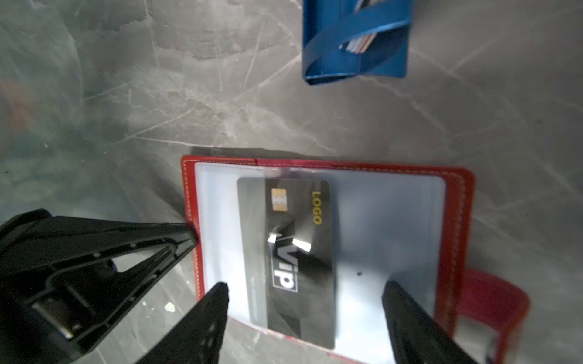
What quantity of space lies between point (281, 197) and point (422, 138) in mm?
73

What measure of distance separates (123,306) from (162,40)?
0.542 ft

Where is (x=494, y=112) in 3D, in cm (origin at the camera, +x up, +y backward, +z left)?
(2.4, -8.0, -7.7)

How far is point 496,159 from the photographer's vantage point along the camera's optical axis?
0.268 ft

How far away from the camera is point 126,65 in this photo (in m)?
0.154

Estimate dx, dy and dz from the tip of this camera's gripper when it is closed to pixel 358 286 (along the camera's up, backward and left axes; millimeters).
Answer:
(-4, -15, -32)

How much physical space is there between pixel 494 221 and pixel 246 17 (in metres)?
0.151

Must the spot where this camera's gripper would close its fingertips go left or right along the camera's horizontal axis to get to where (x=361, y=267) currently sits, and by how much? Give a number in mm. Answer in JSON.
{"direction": "right", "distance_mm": 33}

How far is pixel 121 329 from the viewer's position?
0.707ft

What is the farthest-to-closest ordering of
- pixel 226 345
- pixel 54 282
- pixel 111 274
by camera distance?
pixel 226 345, pixel 111 274, pixel 54 282

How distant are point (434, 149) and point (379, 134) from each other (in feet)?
0.077

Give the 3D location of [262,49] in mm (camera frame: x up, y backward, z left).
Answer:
(65, -111, 19)

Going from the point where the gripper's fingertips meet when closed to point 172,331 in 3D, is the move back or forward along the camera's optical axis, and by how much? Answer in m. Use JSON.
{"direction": "back", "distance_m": 0.025}

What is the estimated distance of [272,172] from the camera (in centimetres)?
11.8

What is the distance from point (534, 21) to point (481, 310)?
4.22 inches

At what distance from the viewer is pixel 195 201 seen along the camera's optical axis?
0.144 m

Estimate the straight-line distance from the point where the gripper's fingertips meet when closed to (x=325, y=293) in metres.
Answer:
0.024

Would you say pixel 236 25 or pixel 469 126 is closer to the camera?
pixel 469 126

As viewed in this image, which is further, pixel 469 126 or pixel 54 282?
pixel 54 282

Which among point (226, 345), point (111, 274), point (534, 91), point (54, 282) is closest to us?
point (534, 91)

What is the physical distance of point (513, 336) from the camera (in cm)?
8.5

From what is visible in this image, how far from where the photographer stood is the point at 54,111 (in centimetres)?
20.3

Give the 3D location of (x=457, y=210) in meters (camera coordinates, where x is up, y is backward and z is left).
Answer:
(-0.013, -0.089, -0.069)

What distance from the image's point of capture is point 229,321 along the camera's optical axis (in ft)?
0.496

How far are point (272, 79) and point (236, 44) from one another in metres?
0.030

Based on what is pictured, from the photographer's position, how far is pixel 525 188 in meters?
0.080
